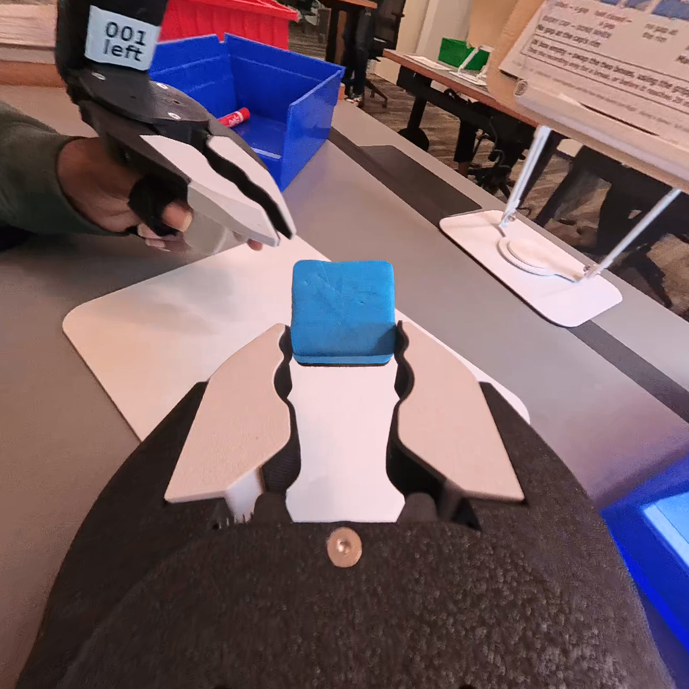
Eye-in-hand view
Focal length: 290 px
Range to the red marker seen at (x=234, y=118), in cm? About 48.6 centimetres from the camera.
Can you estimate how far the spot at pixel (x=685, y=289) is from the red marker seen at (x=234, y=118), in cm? About 303.7 centimetres apart.
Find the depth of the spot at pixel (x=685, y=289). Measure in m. 2.050 metres, roughly.
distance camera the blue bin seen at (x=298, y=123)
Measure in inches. I'd estimate 14.0 inches.
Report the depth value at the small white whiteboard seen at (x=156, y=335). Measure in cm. 22.7 centimetres, roughly.
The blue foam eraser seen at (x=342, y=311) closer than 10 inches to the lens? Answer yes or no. yes
